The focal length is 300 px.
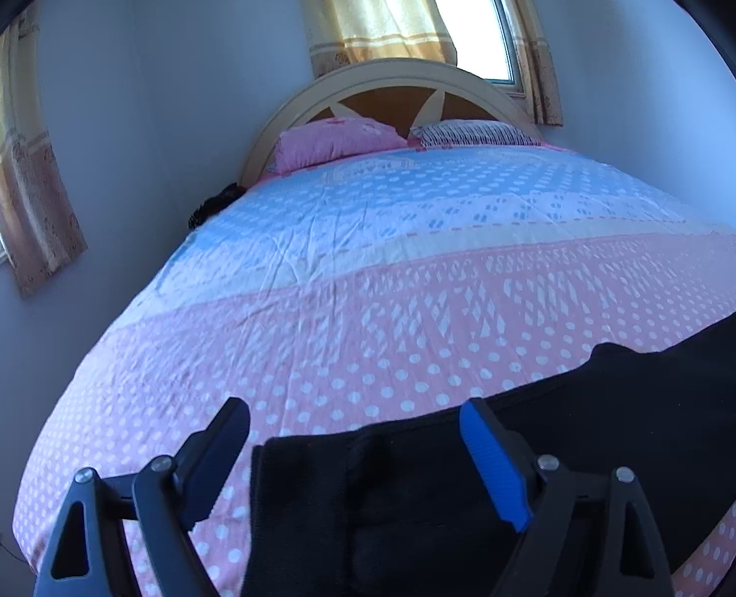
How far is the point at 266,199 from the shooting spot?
0.874 metres

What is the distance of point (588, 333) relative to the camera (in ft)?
0.697

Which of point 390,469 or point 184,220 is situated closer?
point 390,469

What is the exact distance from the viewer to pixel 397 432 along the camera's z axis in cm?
15.3

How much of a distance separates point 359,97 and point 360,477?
179.9 cm

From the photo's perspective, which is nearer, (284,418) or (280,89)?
(284,418)

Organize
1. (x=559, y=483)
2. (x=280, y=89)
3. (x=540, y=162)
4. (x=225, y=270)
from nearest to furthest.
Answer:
1. (x=559, y=483)
2. (x=225, y=270)
3. (x=540, y=162)
4. (x=280, y=89)

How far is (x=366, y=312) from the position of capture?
0.955ft

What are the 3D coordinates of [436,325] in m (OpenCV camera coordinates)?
(0.059, 0.023, 0.258)

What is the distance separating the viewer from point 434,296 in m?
0.293

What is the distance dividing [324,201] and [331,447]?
2.028 feet

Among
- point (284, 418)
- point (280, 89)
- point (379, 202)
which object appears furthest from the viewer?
point (280, 89)

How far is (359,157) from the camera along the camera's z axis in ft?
3.903

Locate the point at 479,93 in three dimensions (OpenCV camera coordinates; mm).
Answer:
(681, -1242, 1417)

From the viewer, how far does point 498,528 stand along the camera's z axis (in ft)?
0.331

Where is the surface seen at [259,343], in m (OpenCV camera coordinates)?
(-0.105, 0.043, 0.278)

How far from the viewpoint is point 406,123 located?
1.536 meters

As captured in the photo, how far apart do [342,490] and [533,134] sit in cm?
209.1

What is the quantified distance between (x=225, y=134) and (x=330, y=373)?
6.156ft

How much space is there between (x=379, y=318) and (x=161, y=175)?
193.8cm

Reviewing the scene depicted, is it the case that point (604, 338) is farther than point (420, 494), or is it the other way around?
point (604, 338)

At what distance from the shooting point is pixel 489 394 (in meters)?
0.189

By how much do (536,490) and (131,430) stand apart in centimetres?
30.0
